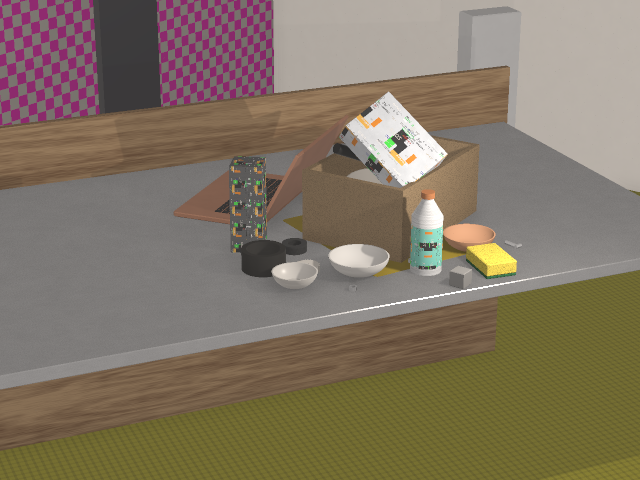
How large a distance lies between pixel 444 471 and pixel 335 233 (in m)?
0.87

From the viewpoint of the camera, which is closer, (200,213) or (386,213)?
(386,213)

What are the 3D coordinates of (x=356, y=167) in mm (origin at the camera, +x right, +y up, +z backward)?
(88, 174, -3437)

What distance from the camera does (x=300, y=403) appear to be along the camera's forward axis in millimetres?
4120

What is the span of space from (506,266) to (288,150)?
983 mm

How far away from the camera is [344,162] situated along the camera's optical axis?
11.092ft

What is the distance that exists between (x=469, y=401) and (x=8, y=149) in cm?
149.8

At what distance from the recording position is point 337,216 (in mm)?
3237

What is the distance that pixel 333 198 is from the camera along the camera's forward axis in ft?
10.59

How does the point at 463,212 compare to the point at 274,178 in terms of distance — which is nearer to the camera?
the point at 463,212

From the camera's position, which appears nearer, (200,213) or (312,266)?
(312,266)

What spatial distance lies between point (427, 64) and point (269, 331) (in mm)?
3460

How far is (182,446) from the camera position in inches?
153.33

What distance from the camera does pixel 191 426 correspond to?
399.6 centimetres

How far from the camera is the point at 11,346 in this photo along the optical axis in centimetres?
279.7

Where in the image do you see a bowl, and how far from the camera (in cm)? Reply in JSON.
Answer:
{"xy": [468, 235], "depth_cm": 330.4}

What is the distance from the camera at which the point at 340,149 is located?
322.7 centimetres

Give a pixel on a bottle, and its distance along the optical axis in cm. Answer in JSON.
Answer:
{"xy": [426, 236], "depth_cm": 308.3}

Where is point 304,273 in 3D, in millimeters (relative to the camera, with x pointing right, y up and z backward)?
(-33, -72, -3096)
